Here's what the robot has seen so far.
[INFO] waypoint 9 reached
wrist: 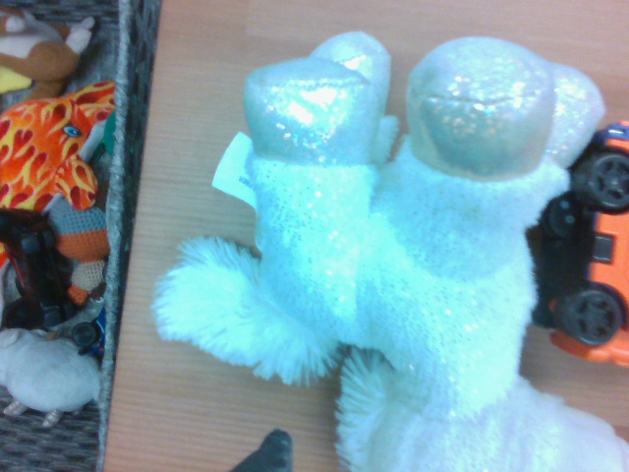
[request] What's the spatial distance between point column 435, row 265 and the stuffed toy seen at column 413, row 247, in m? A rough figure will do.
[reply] 0.01
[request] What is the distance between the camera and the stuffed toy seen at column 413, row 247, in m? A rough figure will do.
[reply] 0.19
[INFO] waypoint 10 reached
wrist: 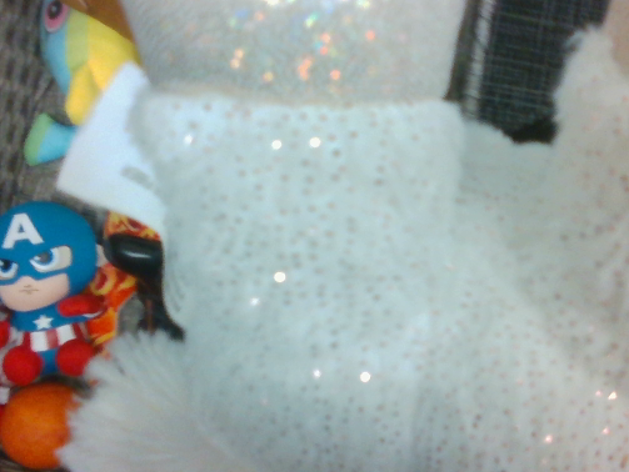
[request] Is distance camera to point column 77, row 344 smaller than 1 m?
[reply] yes
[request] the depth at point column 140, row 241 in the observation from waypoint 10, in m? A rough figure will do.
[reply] 0.69
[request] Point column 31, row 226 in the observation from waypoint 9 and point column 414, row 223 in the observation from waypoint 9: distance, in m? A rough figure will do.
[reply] 0.57
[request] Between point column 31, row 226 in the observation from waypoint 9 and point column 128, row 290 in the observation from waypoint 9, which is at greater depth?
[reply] point column 31, row 226 in the observation from waypoint 9
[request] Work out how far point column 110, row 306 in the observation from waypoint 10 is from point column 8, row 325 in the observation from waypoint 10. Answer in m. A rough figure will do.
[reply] 0.10
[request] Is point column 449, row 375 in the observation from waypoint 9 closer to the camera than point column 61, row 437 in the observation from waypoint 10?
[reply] yes
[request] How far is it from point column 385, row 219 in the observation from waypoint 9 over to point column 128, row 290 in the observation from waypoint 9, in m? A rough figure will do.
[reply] 0.12
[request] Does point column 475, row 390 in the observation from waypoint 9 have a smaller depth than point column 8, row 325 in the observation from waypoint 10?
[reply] yes
